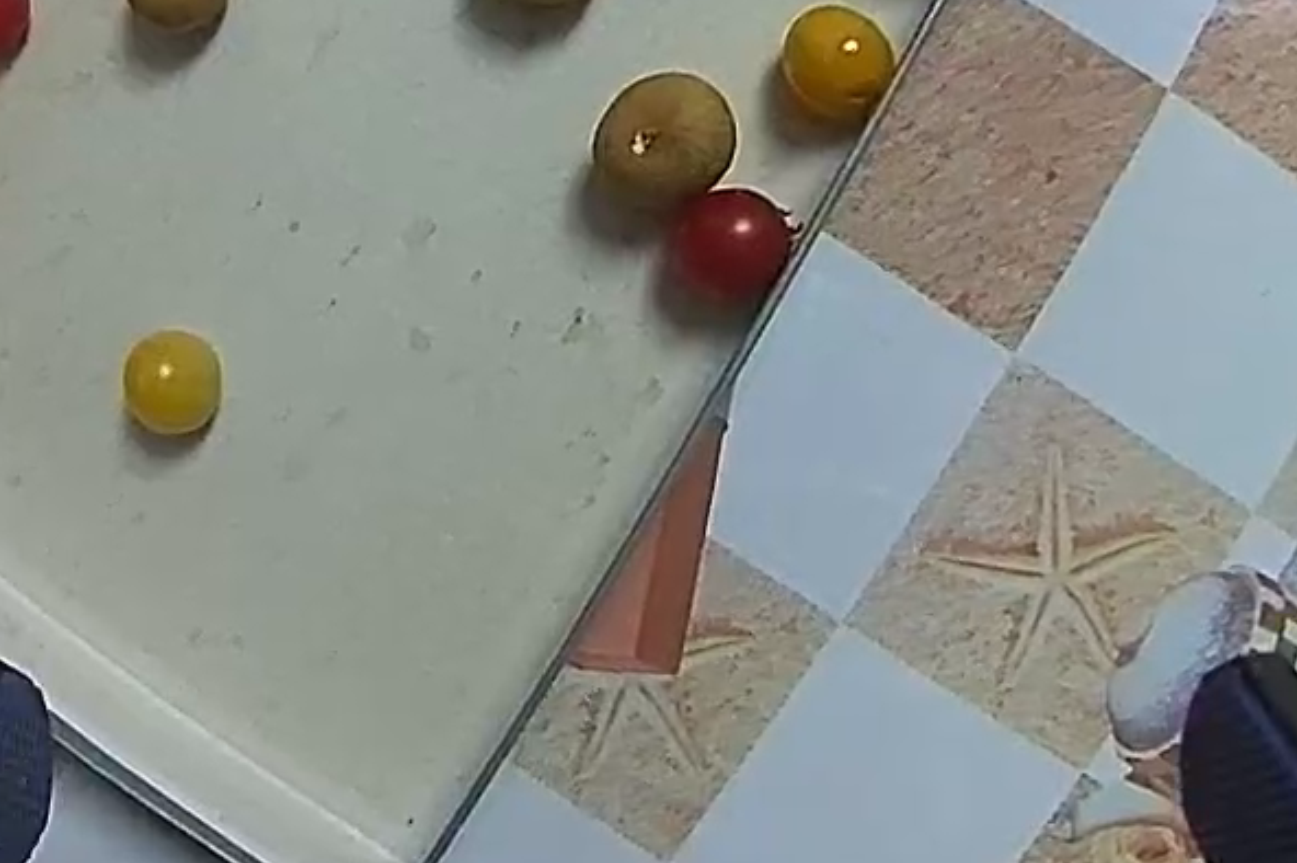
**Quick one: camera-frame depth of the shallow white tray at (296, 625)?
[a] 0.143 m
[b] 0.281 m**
[b]

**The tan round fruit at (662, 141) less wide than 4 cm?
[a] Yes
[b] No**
[a]

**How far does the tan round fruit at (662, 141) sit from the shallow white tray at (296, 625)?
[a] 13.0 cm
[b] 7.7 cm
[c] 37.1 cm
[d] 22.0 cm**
[a]

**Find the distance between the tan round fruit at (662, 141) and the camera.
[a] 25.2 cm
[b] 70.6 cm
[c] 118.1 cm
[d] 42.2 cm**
[a]

